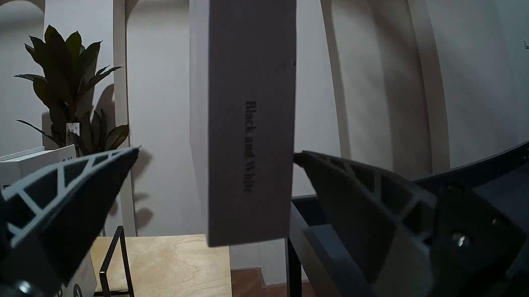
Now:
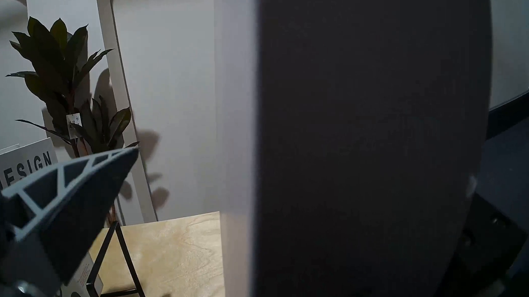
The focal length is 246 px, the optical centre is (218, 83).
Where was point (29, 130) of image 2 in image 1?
[27, 133]
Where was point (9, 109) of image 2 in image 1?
[8, 107]
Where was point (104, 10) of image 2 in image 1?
[118, 29]
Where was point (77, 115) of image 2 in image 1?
[76, 124]
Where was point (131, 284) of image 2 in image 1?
[123, 286]
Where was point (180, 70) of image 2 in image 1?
[181, 95]
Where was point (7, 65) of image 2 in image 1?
[16, 66]
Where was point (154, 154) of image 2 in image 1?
[144, 173]
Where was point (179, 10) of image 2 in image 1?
[188, 39]
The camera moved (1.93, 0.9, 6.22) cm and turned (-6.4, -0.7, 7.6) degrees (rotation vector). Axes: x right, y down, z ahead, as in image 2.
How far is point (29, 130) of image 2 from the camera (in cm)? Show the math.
Match in image 1: (27, 133)
Lens distortion: too large to triangulate
Depth ≈ 158.7 cm
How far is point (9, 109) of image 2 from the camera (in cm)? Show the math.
Match in image 1: (8, 107)
Lens distortion: too large to triangulate
Depth ≈ 159.5 cm
